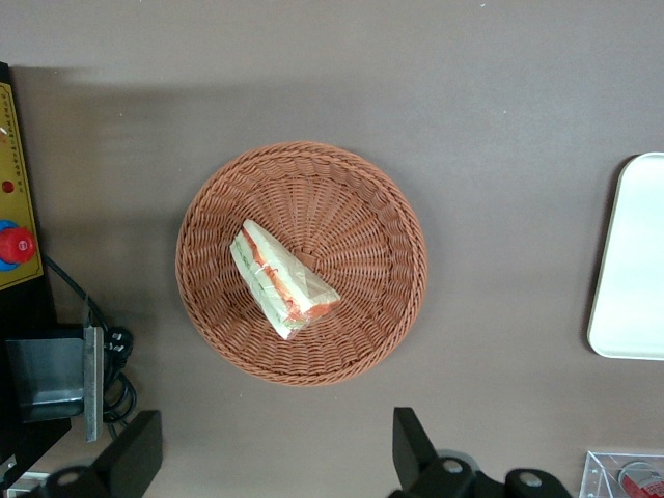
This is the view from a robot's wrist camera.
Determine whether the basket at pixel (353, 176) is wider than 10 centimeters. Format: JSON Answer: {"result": true}
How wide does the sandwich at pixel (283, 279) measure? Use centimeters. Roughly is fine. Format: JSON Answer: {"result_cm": 7}
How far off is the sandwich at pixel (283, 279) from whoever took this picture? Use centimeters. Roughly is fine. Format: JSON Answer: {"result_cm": 42}
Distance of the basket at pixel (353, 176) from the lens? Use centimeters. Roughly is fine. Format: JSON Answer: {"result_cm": 46}
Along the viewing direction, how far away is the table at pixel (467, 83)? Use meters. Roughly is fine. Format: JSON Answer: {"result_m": 0.47}
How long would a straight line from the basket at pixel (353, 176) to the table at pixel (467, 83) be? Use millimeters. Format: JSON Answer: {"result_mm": 177}
